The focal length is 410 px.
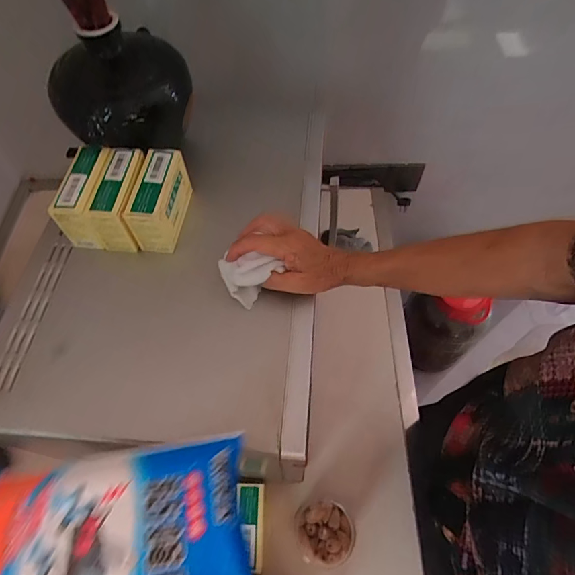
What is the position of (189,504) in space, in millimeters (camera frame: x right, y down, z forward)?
(-76, 169, 316)

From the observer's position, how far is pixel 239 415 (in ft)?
1.34

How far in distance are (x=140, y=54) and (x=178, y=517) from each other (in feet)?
1.61

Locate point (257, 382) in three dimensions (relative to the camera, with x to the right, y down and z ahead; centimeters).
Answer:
(-3.1, 10.0, 42.7)

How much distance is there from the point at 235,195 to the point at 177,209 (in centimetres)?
16.1

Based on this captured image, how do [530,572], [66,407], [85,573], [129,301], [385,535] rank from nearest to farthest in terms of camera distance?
[530,572]
[85,573]
[66,407]
[129,301]
[385,535]

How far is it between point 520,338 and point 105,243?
1.08m

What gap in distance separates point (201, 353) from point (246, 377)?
0.197ft

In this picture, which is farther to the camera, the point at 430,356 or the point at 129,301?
the point at 430,356

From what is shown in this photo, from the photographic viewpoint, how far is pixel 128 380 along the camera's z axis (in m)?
0.43

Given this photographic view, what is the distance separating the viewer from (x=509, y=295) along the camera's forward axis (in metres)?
0.39

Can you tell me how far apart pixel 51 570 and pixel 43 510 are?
0.04 meters

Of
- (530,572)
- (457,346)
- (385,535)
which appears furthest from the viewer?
(457,346)

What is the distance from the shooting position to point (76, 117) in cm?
48.5

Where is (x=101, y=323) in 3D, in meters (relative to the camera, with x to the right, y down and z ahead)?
(-0.210, 0.041, 0.460)

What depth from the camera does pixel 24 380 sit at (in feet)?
1.37

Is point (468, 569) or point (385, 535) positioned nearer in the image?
point (468, 569)

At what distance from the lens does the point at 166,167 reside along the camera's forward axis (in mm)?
474

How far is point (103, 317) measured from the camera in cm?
46.3

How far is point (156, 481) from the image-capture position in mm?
323

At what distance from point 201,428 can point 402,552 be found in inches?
15.26

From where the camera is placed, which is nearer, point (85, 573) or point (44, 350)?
point (85, 573)

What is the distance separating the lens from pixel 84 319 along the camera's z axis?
45.9 centimetres
